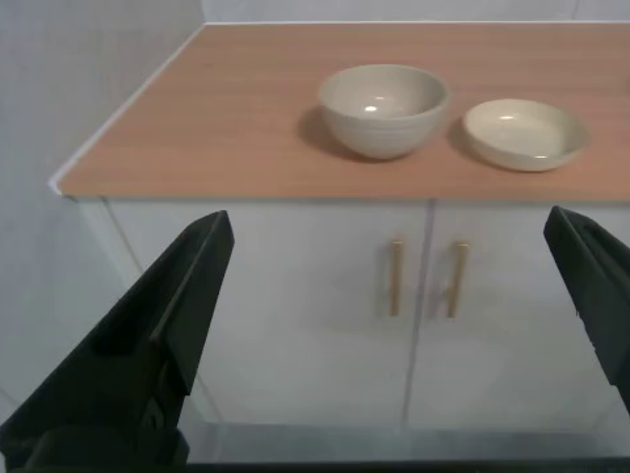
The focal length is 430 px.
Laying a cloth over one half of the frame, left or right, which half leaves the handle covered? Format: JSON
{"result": "right"}
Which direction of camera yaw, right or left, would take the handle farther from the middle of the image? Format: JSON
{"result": "left"}
